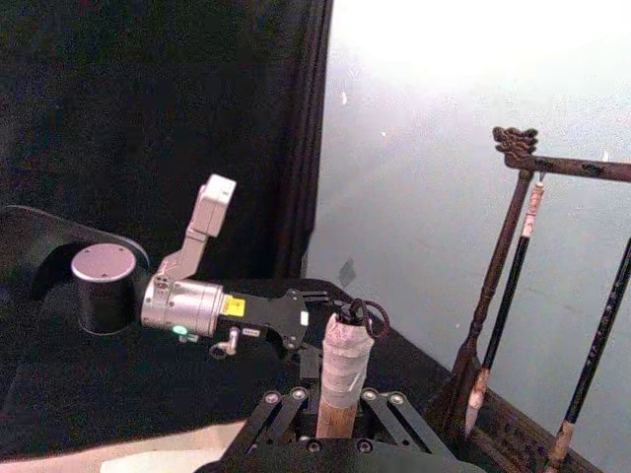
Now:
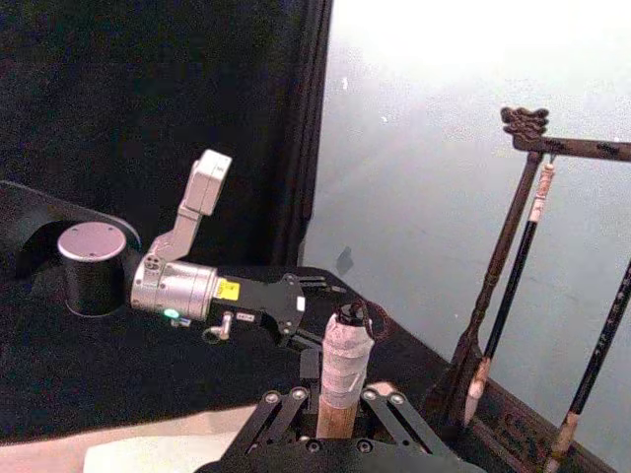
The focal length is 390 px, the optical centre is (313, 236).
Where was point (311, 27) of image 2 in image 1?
[310, 44]
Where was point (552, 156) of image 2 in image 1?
[541, 174]
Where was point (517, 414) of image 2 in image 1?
[516, 424]
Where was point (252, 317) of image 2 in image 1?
[258, 333]
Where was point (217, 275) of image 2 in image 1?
[223, 292]
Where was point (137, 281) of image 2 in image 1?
[147, 299]
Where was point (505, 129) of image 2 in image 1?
[497, 148]
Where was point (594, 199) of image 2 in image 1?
[585, 214]
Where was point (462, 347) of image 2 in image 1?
[462, 358]
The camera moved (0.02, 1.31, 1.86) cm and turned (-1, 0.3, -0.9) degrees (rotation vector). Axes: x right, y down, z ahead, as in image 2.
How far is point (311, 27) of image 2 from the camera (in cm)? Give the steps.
Same point in image 1: (310, 44)
Lens distortion: small
Corrected for the turn = (310, 44) rotated by (1, -0.3, 0.9) degrees = (311, 35)
Disparity in y = 35 − 27 = 8 px, too small to triangulate
Depth ≈ 97.8 cm
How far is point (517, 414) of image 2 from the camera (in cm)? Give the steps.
Same point in image 1: (516, 424)
Lens distortion: small
Corrected for the turn = (516, 424) rotated by (1, -0.3, 0.9) degrees = (509, 418)
Disparity in x = 509 − 517 = -8 px, too small to triangulate
Depth ≈ 34.8 cm
